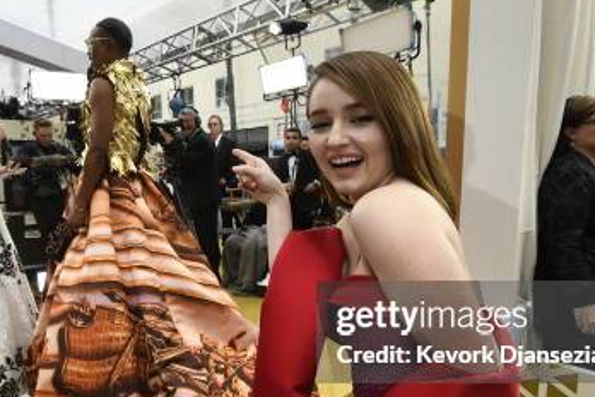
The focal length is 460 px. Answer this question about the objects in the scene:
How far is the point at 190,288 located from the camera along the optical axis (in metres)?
2.01

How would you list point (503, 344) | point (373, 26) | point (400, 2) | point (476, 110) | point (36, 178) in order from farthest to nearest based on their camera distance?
point (400, 2) > point (36, 178) > point (373, 26) > point (476, 110) > point (503, 344)

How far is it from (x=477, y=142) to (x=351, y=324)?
50.6 inches

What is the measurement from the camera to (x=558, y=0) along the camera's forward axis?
1.95m

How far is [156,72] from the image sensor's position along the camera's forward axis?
11.4m

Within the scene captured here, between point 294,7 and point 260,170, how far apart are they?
7326 millimetres

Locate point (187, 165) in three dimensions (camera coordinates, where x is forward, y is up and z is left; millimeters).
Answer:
(4090, 298, 1014)

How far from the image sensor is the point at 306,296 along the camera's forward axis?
2.42 feet

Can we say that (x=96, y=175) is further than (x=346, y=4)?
No

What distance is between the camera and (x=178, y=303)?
1962 mm

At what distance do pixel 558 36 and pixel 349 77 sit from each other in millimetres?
1513

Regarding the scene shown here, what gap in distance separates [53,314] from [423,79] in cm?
777

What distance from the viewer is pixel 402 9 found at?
382cm

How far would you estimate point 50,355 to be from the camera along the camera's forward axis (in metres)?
1.77

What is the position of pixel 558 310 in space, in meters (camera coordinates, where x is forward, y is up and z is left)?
(2.08, -0.46, -1.04)

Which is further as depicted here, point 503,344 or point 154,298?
point 154,298

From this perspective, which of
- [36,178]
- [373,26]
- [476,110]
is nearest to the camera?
[476,110]

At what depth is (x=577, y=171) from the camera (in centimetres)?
209

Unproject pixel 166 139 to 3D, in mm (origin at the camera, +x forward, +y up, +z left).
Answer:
(2679, 349, 788)

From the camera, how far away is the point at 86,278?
1839mm

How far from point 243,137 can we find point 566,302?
9993 millimetres

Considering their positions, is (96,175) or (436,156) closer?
(436,156)

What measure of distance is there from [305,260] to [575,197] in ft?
5.48
